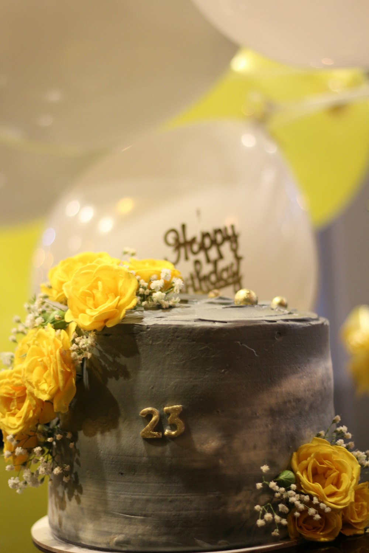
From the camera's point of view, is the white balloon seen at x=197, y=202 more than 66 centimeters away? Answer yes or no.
yes
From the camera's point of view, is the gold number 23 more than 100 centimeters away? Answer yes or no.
no
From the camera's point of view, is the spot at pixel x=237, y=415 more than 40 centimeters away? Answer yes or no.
yes
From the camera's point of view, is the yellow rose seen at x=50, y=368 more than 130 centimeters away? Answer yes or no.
no
